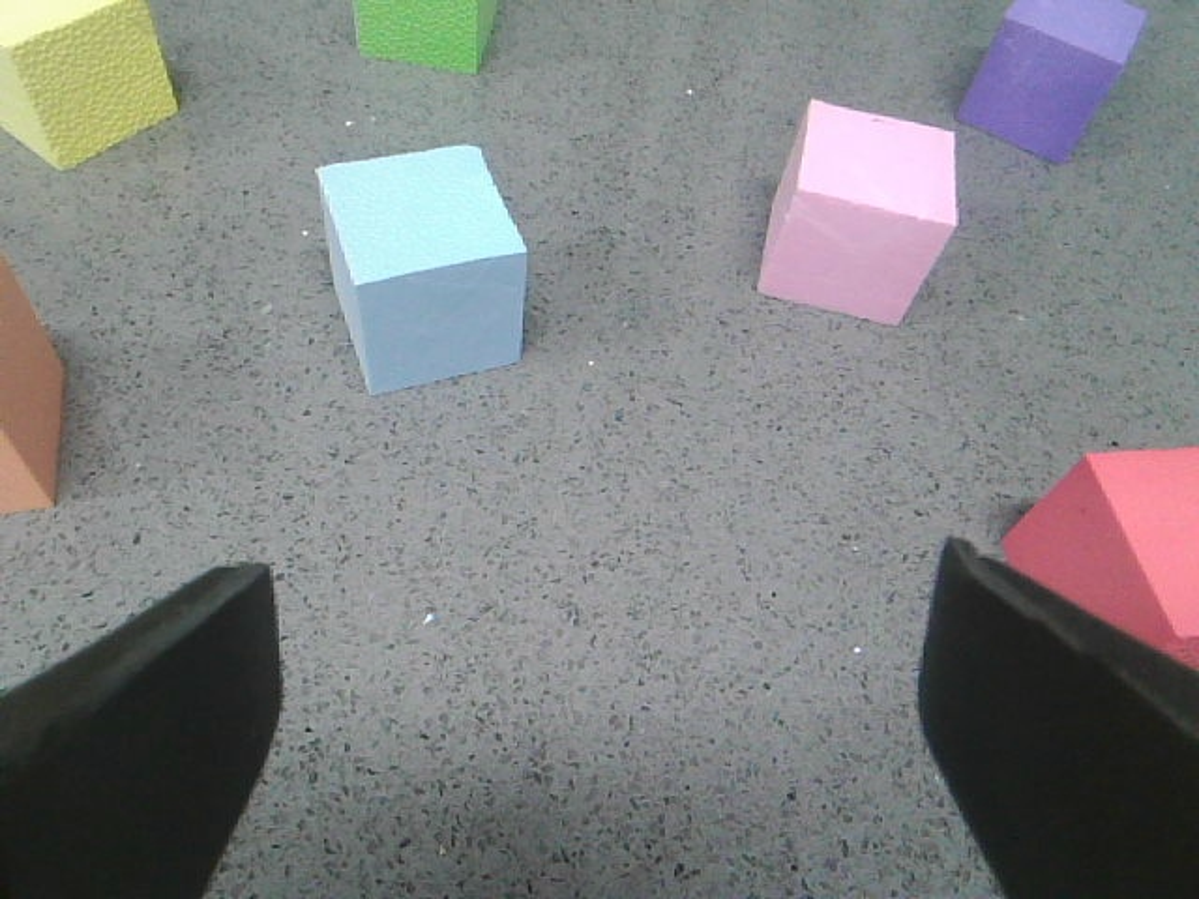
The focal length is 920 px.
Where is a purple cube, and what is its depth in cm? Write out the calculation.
Location: (1055, 60)
Edge pixels: (996, 38), (1108, 93)
Apparent size = √((1108 - 996)² + (93 - 38)²) = 125 px
Physical size ≈ 5.9 cm
Distance = focal length · physical size / apparent size = 920 · 5.9 / 125 = 43.4 cm
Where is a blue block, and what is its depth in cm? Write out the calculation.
Location: (426, 248)
Edge pixels: (407, 153), (452, 376)
Apparent size = √((452 - 407)² + (376 - 153)²) = 227 px
Physical size ≈ 8.2 cm
Distance = focal length · physical size / apparent size = 920 · 8.2 / 227 = 33.2 cm
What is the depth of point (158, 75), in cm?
40.4
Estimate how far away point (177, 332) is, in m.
0.35
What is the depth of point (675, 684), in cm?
29.2
